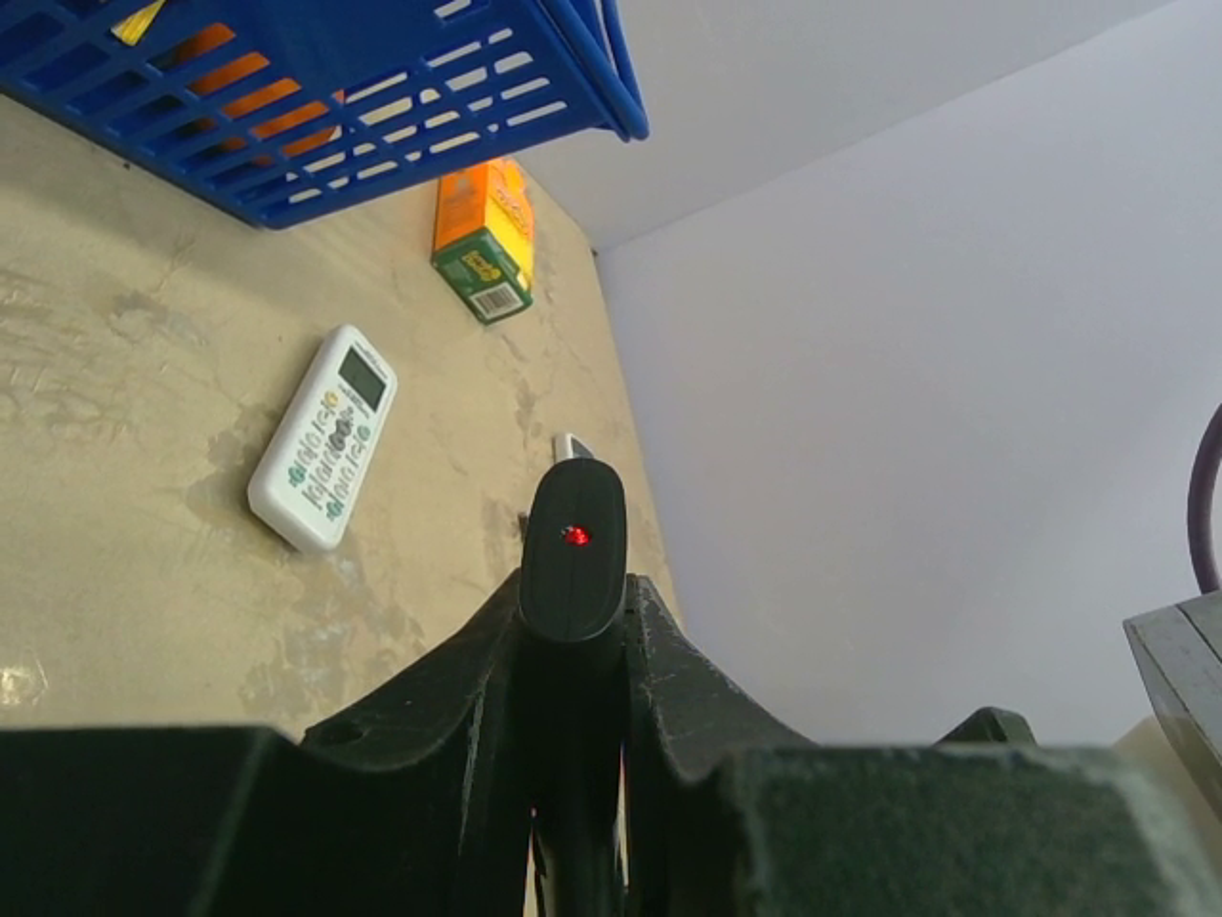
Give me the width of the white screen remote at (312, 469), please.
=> About 4.9 cm.
